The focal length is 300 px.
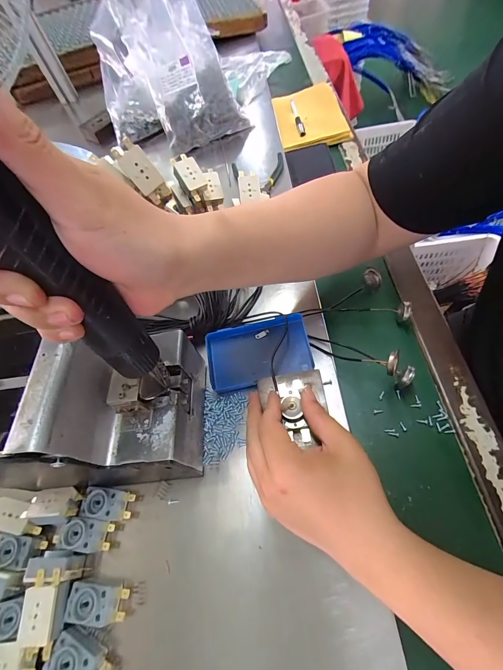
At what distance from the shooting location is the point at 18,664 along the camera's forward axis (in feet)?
0.721

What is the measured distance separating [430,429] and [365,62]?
2439mm

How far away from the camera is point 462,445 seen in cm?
27.5

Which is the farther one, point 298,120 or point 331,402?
point 298,120

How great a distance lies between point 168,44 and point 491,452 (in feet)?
3.057

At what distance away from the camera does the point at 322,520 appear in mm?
203

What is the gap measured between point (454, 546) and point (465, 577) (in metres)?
0.058

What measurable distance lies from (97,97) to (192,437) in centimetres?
107.7

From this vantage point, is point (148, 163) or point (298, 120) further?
point (298, 120)

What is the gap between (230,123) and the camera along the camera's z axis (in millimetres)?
619

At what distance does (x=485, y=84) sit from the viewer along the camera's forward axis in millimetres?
219

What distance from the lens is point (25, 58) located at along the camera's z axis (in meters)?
0.839

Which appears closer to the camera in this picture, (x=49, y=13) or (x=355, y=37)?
(x=49, y=13)

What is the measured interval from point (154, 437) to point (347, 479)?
0.150 meters

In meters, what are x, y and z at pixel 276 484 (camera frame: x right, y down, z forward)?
(0.019, 0.109, 0.207)

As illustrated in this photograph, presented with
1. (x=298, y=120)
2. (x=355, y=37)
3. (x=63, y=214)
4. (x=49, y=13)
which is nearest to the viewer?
(x=63, y=214)

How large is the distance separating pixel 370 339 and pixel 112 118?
0.741 m

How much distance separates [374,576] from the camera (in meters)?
0.187

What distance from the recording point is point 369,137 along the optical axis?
1.514 metres

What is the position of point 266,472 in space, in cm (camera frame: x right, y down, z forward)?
(1.2, 10.4, 21.6)

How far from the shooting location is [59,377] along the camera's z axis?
206 mm

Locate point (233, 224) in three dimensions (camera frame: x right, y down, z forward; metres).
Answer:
(-0.012, -0.075, 0.214)

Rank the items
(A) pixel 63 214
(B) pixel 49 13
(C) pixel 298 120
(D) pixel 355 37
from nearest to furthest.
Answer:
(A) pixel 63 214 < (C) pixel 298 120 < (B) pixel 49 13 < (D) pixel 355 37
